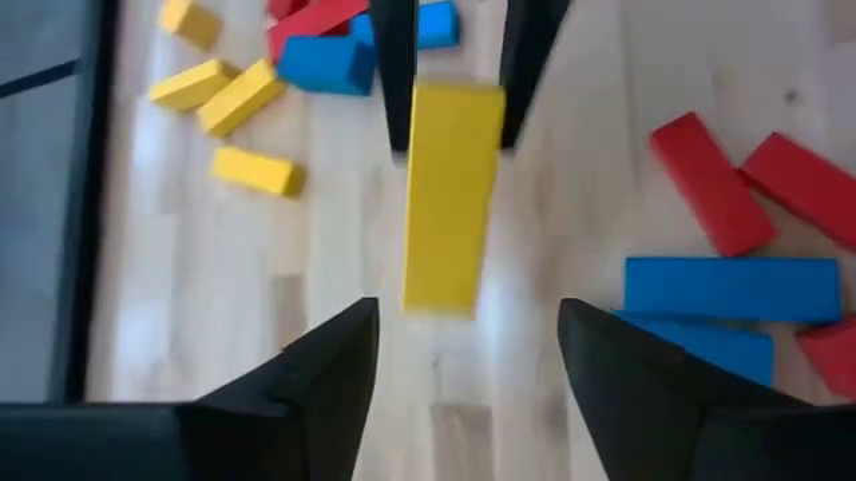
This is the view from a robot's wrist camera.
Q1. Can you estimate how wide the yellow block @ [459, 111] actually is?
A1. approximately 2.4 cm

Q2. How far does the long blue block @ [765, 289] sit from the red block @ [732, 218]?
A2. approximately 3.7 cm

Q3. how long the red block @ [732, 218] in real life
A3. approximately 7.6 cm

